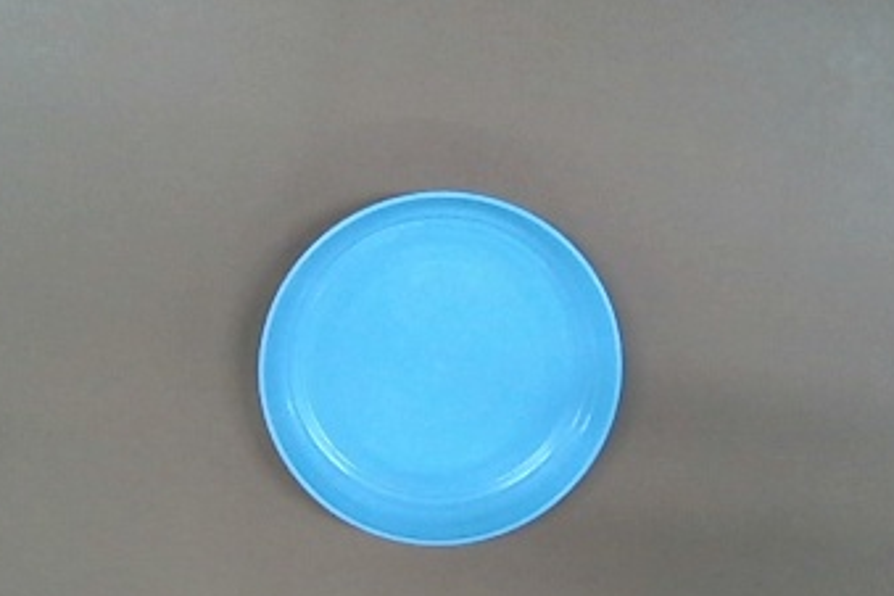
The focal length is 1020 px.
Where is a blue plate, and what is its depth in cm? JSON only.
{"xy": [439, 346], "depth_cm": 56.8}
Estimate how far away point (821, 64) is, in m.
0.56
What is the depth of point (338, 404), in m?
0.57
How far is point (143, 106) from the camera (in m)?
0.54
